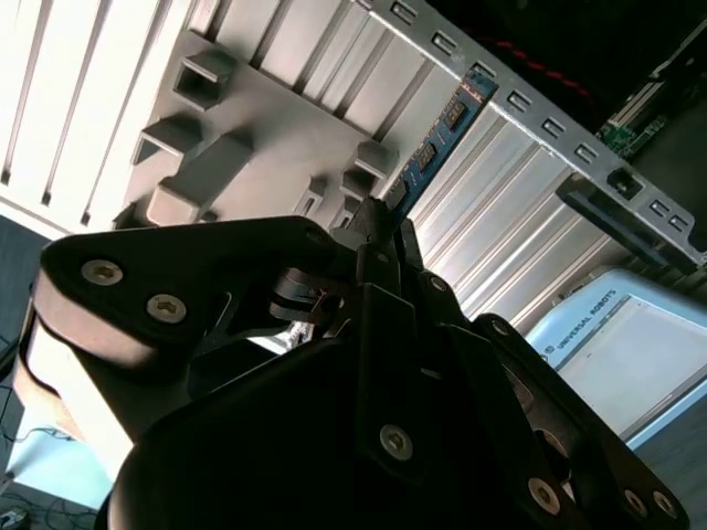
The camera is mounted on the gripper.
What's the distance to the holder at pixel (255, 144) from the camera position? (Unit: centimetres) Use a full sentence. Seen from the camera, the holder at pixel (255, 144) lies at a depth of 38.6 cm.
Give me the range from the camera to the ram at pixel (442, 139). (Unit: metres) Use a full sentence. The camera is separated from the ram at pixel (442, 139) by 0.147 m.
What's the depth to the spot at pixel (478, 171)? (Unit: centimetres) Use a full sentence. The camera sees the spot at pixel (478, 171) at a depth of 39.3 cm.
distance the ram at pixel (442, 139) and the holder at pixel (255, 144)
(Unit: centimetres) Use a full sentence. Measured point to point, the ram at pixel (442, 139) and the holder at pixel (255, 144) are 27.2 cm apart.
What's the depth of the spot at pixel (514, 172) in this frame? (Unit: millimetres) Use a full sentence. Seen from the camera, the spot at pixel (514, 172) lies at a depth of 392 mm.
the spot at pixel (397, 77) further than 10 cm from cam Yes.
